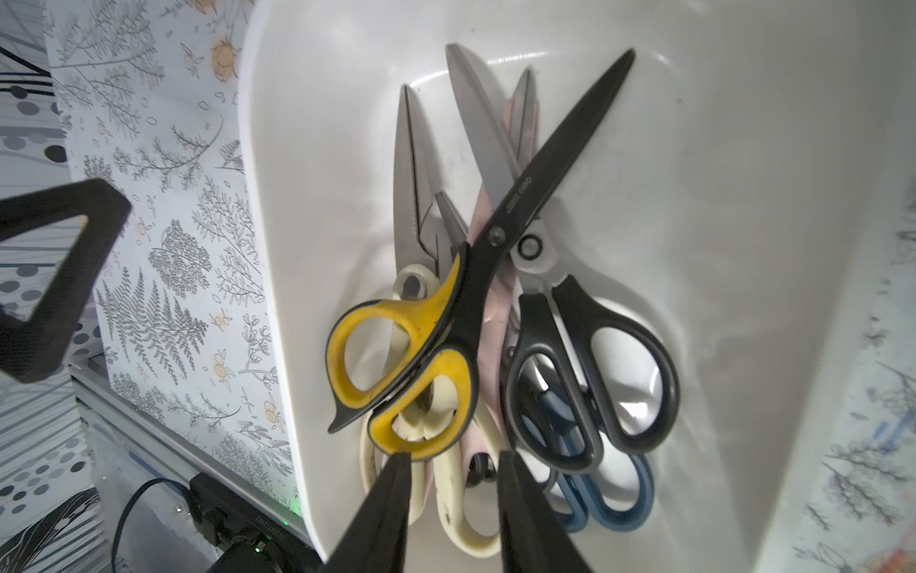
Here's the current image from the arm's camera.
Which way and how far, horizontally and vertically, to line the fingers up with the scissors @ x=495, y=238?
Right: 1.5 cm; up: 4.8 cm.
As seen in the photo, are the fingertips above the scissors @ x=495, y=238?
No.
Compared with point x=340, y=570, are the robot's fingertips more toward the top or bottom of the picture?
Top.
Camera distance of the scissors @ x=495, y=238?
12.5 cm.
